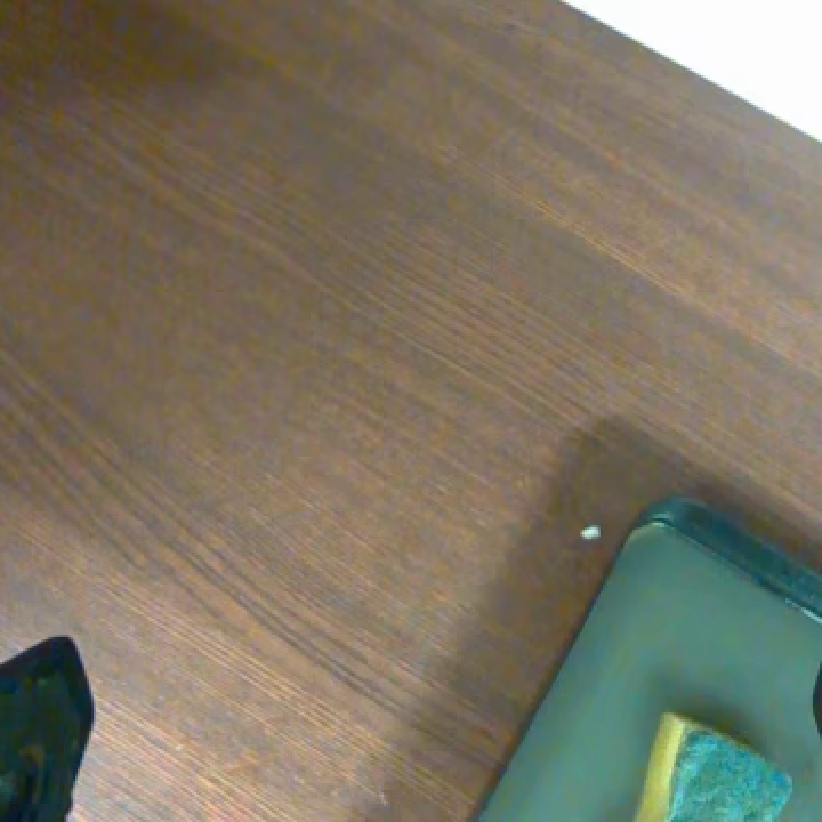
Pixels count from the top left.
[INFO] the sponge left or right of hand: right
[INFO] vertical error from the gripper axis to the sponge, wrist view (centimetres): down: 21.4
